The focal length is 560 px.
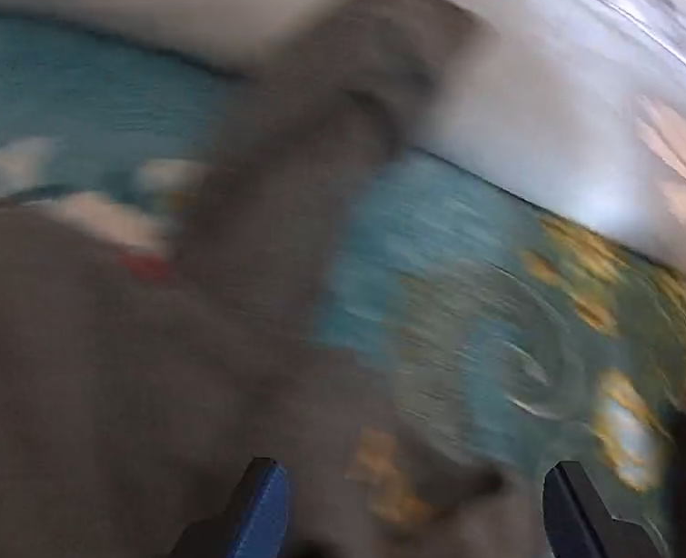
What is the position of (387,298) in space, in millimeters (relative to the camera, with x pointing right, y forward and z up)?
(25, 317, -11)

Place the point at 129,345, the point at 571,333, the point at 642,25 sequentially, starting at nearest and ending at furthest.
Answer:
the point at 129,345, the point at 571,333, the point at 642,25

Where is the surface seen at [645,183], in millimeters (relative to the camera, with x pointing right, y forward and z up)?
(251, 412, 85)

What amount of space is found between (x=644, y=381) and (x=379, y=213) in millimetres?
248

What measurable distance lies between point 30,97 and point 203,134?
0.109 m

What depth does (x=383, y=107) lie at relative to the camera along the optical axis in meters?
0.276

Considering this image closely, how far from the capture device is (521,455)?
0.309m

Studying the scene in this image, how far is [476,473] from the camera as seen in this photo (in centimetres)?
28.4

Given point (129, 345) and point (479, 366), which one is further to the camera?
point (479, 366)

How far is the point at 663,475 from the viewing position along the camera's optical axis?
0.354 meters

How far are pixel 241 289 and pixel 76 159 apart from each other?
126 millimetres

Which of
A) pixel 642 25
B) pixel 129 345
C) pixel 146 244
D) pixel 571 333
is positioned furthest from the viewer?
pixel 642 25

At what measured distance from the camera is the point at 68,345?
0.201 m

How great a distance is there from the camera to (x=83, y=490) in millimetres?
179

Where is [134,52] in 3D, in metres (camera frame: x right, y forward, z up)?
(-0.131, 0.306, 0.140)

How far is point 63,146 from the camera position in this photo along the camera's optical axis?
27.3cm

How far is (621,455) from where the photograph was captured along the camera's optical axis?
34.4 cm

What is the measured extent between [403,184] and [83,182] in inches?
7.75

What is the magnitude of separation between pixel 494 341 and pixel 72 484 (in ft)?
0.835

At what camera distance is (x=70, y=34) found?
288 millimetres

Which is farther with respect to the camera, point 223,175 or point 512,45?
point 512,45

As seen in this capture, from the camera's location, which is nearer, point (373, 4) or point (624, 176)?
point (373, 4)
